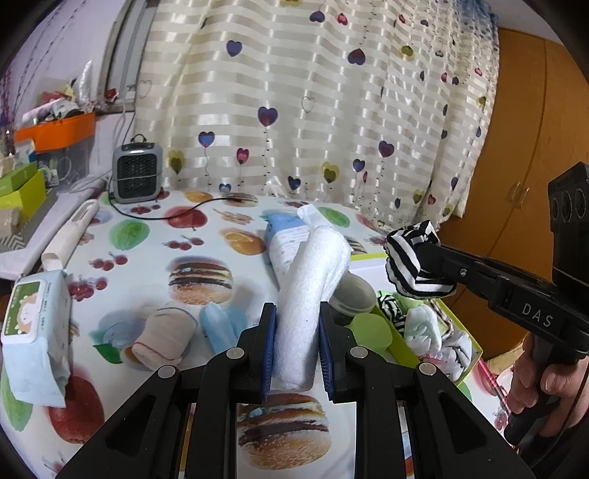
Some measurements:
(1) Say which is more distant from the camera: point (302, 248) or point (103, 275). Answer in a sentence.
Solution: Comparing point (302, 248) with point (103, 275), the object at greater depth is point (103, 275).
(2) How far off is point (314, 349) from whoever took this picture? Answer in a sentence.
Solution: The distance from the camera to point (314, 349) is 9.6 cm.
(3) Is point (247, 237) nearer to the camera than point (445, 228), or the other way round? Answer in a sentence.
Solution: Between point (445, 228) and point (247, 237), the one more in the foreground is point (247, 237).
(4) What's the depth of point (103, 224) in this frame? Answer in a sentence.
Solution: In camera coordinates, point (103, 224) has a depth of 33.0 cm.
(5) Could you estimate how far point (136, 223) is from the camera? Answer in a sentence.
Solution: The depth of point (136, 223) is 36.3 cm.
